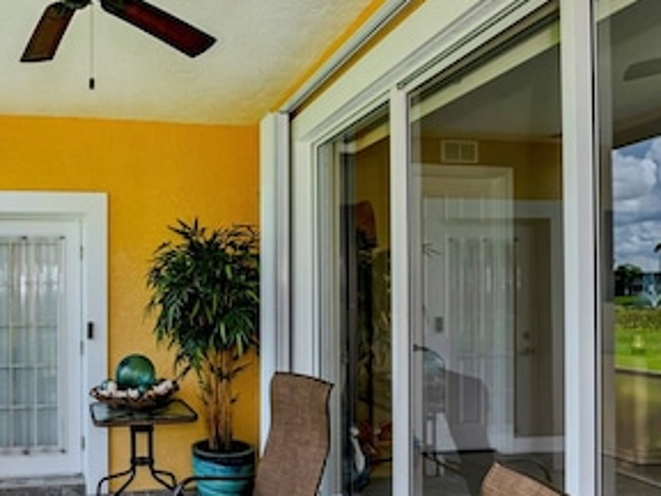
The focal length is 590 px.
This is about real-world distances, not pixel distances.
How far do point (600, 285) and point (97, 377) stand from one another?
3445 mm

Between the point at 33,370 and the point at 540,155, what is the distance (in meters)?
3.71

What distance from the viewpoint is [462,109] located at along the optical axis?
2.87 meters

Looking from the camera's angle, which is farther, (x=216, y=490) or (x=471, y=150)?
(x=216, y=490)

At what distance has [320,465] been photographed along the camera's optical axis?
2.66 m

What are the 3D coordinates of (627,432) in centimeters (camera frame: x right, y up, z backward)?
(90, -61, -215)

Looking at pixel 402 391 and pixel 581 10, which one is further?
pixel 402 391

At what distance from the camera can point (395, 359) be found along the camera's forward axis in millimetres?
2816

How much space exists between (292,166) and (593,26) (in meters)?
2.53

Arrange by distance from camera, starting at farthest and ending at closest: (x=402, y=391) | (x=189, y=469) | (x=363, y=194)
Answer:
(x=189, y=469), (x=363, y=194), (x=402, y=391)

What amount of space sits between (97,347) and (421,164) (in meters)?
2.73

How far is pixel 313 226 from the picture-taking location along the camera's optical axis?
13.2 ft

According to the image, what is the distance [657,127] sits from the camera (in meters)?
2.30

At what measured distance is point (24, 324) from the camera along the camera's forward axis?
4.15m

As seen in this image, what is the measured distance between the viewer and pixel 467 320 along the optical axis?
3.01 m

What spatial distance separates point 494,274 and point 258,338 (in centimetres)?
190

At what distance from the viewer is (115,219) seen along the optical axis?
432cm

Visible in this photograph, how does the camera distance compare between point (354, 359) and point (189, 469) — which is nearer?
point (354, 359)

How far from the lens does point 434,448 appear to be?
2.91 meters

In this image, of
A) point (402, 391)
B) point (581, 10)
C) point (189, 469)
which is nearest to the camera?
point (581, 10)

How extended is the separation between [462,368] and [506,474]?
161 centimetres

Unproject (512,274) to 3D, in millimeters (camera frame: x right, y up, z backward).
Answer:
(724, -133, -2810)

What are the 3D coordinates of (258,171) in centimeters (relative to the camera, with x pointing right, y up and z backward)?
(-63, 61, -485)
